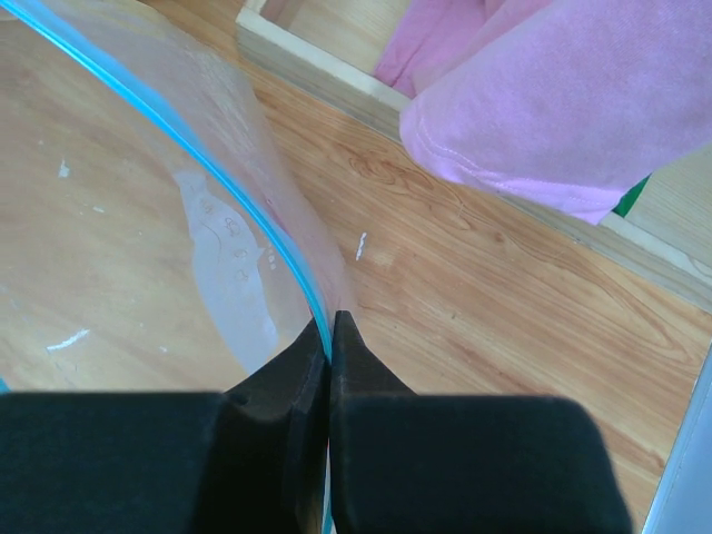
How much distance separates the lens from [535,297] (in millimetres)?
417

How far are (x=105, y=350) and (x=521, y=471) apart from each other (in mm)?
382

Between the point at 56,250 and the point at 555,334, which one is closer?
the point at 56,250

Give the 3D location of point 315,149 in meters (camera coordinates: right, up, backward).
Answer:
(-0.034, 0.103, -0.389)

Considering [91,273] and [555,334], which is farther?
[555,334]

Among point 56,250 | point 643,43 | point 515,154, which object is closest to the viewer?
point 643,43

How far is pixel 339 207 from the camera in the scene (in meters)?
0.389

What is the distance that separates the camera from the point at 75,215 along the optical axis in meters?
0.348

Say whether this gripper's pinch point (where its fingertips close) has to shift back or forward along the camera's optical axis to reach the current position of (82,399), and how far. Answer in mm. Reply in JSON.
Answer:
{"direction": "back", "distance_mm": 116}

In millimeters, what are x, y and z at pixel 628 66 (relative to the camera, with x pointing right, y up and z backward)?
(80, 57, -124)

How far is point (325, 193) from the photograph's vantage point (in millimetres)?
387

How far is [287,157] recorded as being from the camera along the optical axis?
0.383 metres

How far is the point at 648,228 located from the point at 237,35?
1.426 feet

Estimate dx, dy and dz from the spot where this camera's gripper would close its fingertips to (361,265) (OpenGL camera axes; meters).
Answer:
(0.014, 0.018, -0.239)

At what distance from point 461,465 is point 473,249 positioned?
0.395m

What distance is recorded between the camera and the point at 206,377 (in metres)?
0.356

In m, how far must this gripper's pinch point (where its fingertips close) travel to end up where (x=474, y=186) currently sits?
0.107

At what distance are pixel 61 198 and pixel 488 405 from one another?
1.324ft

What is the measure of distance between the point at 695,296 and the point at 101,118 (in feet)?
1.901

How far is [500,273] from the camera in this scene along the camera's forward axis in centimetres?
41.2

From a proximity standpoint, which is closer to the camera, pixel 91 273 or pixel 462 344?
pixel 91 273

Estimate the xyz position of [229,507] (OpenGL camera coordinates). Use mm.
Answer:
(-11, -21, -37)

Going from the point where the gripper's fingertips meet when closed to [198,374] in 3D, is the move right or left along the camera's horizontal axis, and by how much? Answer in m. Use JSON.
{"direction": "left", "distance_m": 0.121}

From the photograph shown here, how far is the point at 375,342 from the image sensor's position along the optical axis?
38.5 centimetres

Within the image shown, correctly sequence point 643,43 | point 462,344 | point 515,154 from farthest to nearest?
point 462,344, point 515,154, point 643,43

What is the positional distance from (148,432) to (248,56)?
398 mm

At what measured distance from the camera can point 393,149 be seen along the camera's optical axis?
40.2cm
